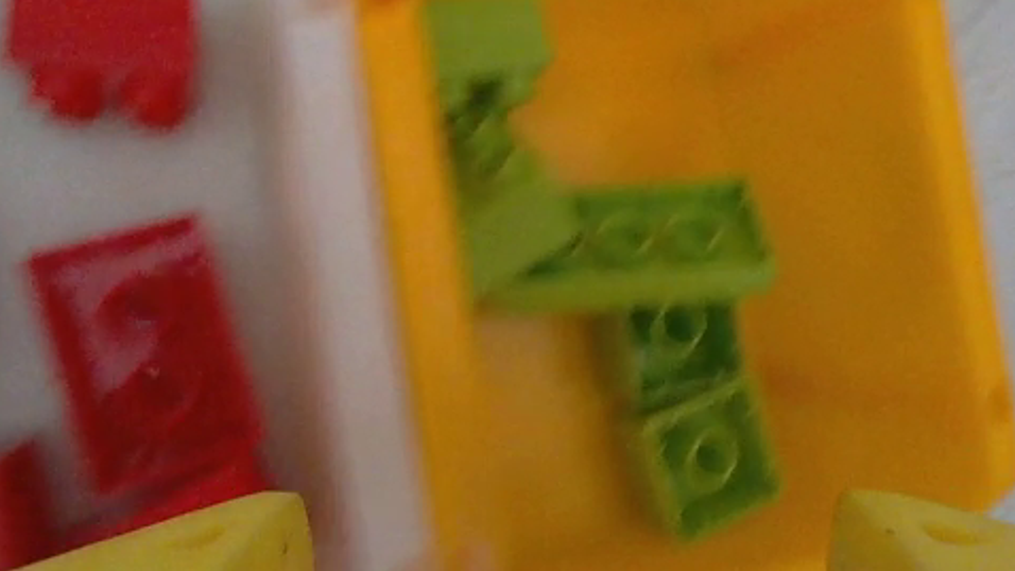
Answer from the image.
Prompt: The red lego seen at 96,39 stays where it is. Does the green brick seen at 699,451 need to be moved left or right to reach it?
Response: left

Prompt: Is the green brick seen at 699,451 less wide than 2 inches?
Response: Yes.

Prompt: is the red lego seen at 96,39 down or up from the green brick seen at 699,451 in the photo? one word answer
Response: up

